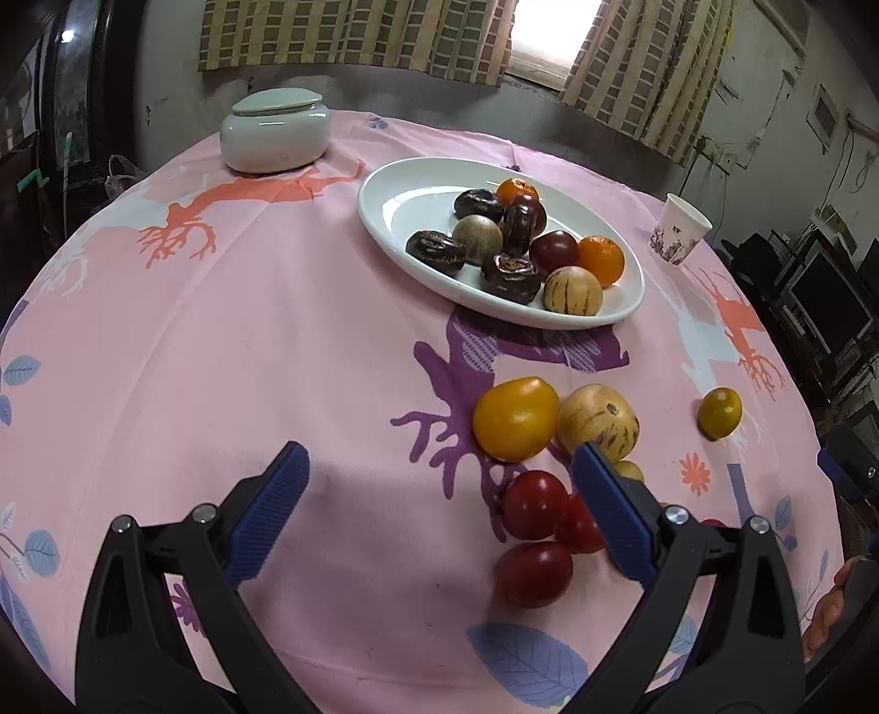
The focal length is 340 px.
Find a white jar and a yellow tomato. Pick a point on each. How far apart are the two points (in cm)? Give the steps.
White jar: pixel (276, 129), depth ≈ 26.7 cm
Yellow tomato: pixel (517, 415), depth ≈ 14.1 cm
Gap across the image ≈ 32.6 cm
Depth gap = 26.7 - 14.1 = 12.6 cm
Straight-line distance = √(gap across the image² + depth gap²) = √(32.6² + 12.6²) = 35.0 cm
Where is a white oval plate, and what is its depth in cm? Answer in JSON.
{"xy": [404, 196], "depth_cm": 28.8}
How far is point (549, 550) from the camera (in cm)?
11.3
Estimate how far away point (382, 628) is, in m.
0.10
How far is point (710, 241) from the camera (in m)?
1.01
